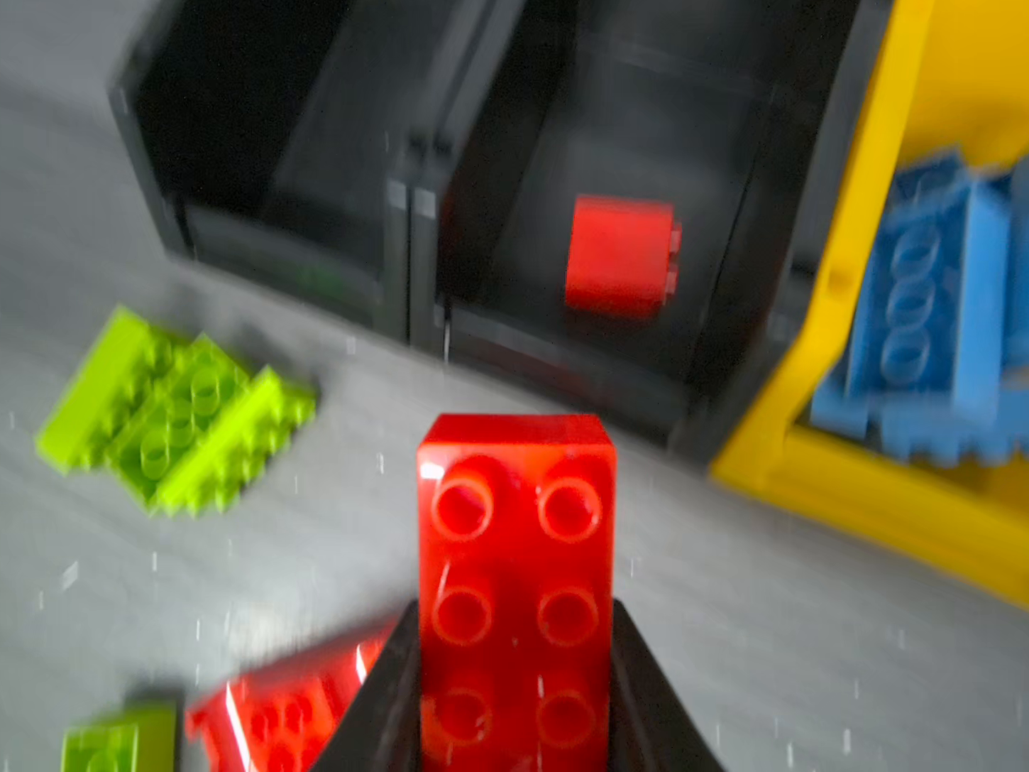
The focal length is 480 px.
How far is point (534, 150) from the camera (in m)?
0.228
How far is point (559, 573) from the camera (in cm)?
7.3
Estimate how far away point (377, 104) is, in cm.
24.3
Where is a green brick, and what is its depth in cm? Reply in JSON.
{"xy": [127, 361], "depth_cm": 20.2}
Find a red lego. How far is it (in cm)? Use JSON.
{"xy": [514, 477], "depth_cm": 7.3}
